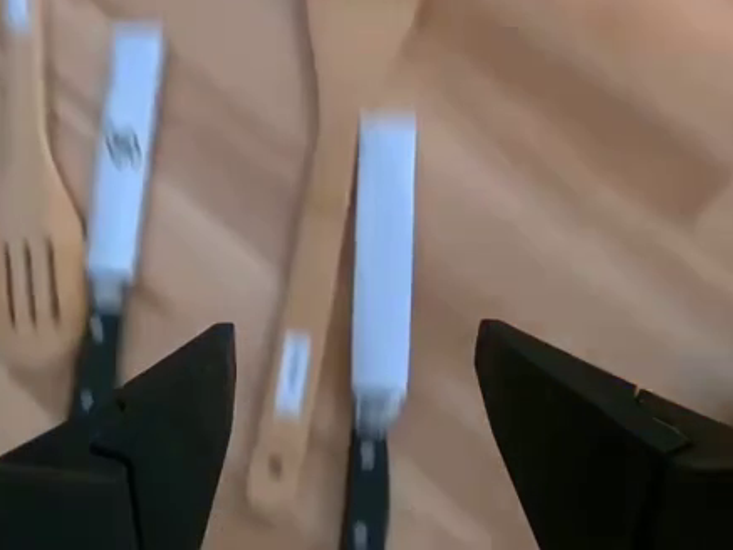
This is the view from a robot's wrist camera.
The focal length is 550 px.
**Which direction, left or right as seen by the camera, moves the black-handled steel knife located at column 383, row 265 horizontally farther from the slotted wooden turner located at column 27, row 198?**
Right.

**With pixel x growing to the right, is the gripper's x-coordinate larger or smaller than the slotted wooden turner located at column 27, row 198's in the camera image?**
Larger.

